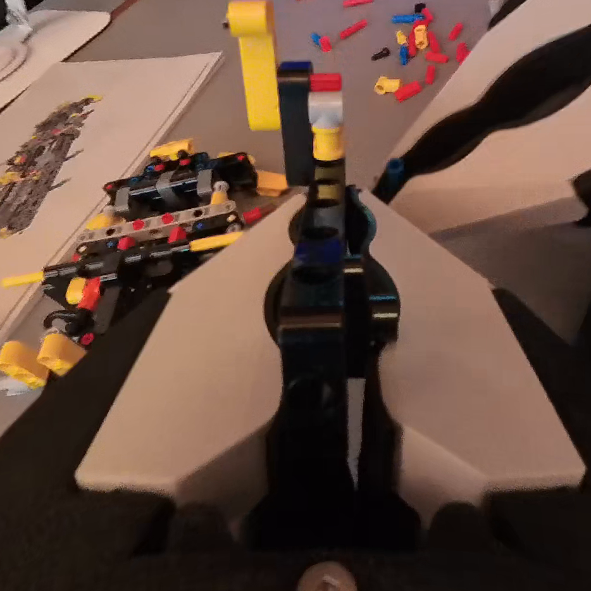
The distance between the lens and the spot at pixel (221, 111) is 0.344 m.
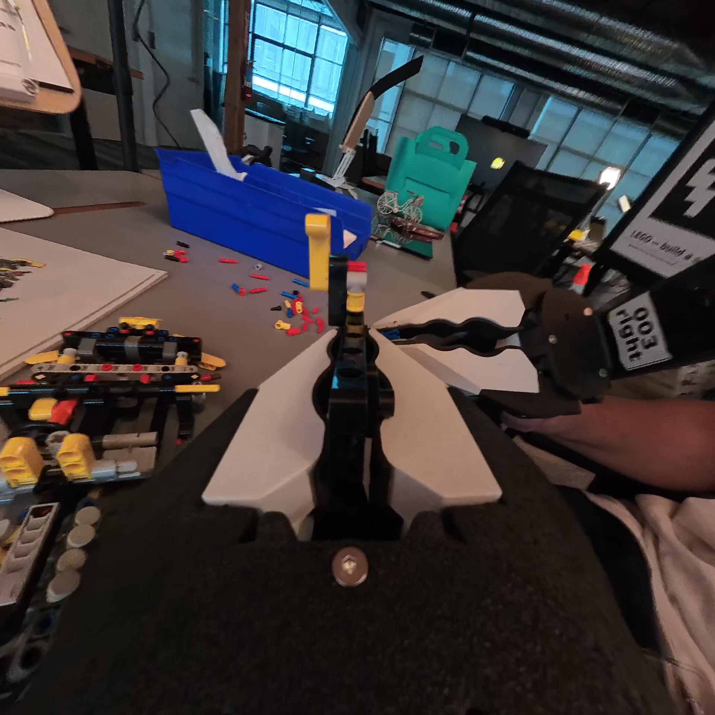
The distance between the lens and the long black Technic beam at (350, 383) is 0.077 m.
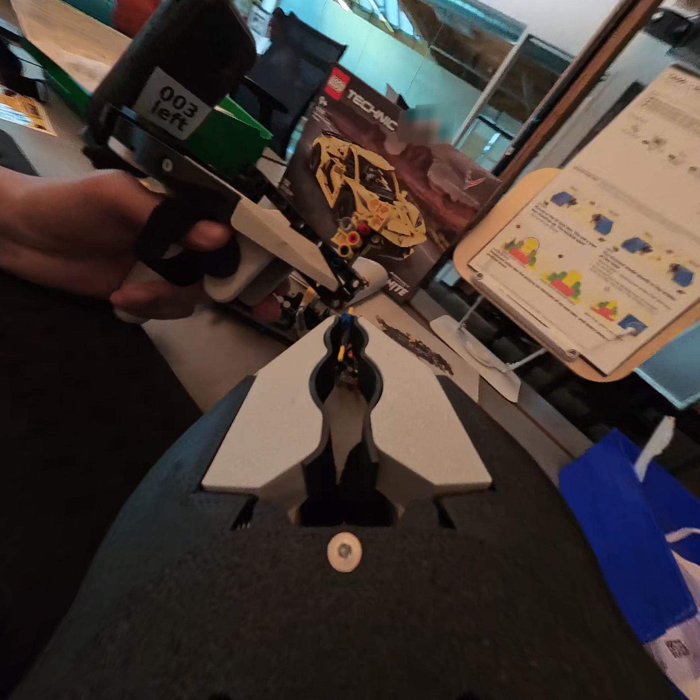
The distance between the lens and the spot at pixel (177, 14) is 0.155 m.
